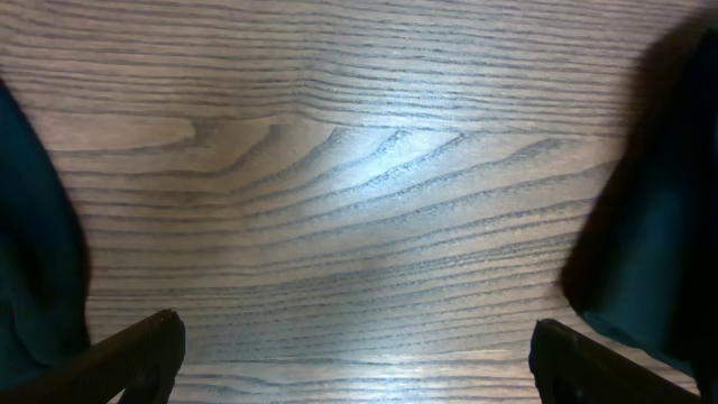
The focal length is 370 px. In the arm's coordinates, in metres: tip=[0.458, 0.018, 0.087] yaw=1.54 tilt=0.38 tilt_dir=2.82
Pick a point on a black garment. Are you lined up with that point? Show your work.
Black garment: at (43, 331)
Going straight down, the gripper lands at: (337, 251)
Offset right in the picture ≈ -0.124 m
Offset up in the picture ≈ -0.027 m
Picture right, in the arm's axes = (cos(yaw), sin(yaw)) = (cos(1.54), sin(1.54)) = (0.031, 1.000)
Picture up, in the arm's axes = (-sin(yaw), cos(yaw)) = (-1.000, 0.031)
Move = offset right · picture right + offset up · picture up = -0.124 · (0.031, 1.000) + (-0.027) · (-1.000, 0.031) = (0.023, -0.125) m
Goal = tip + move = (0.458, 0.018) + (0.023, -0.125) = (0.481, -0.107) m
Distance to move = √(0.023² + (-0.125)²) = 0.127 m
Lined up (within 0.02 m)? 0.127 ≥ 0.02, so no
